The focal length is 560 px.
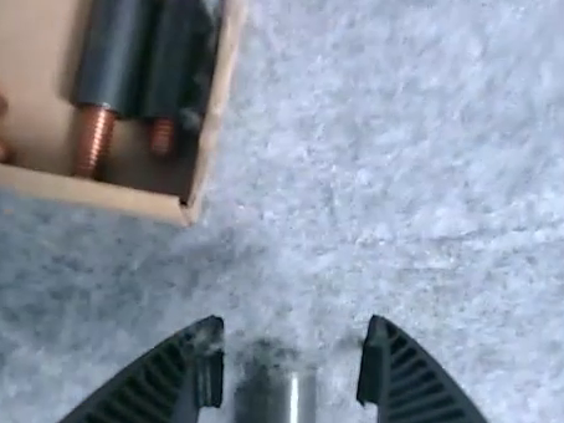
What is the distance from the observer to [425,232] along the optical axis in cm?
17.1

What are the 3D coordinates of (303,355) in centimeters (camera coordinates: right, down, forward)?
(0.6, 4.3, 16.5)

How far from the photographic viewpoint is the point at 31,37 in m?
0.17

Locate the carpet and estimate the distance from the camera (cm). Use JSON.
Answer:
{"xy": [478, 116], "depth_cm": 17.6}

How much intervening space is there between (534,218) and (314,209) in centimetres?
6.8

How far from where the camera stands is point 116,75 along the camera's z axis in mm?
153

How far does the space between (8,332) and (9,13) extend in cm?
9.3

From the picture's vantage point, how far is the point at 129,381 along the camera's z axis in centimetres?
10.1

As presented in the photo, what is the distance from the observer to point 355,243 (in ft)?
0.56

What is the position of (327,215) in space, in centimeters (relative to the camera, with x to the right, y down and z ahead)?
(1.4, 0.1, 17.0)

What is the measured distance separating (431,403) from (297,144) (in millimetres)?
92

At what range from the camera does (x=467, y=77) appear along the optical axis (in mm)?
177

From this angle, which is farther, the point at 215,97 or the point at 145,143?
the point at 145,143

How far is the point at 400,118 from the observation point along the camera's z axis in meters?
0.17

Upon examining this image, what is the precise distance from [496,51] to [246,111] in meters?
0.08

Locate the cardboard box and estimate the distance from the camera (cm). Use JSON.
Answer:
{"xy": [215, 93], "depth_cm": 12.2}

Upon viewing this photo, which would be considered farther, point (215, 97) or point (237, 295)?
point (237, 295)

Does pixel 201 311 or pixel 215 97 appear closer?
pixel 215 97

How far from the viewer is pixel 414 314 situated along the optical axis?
169 mm
